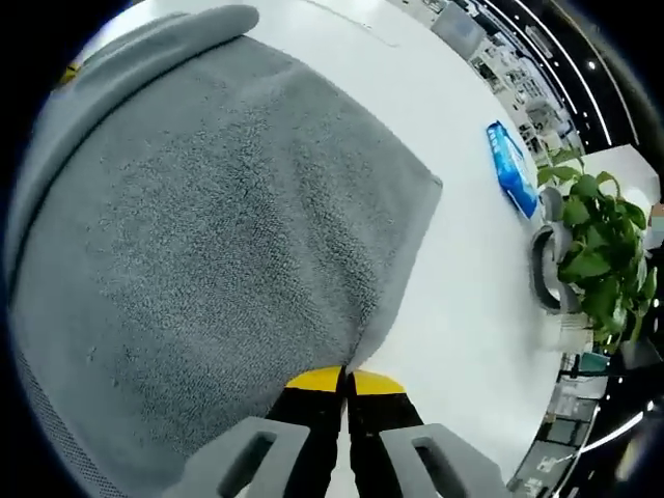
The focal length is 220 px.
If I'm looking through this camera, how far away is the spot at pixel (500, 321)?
~20.9 cm.
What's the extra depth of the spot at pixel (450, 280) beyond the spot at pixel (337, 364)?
~4.8 cm.
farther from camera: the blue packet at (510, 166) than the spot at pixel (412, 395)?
Yes.
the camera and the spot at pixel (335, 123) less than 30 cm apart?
Yes.
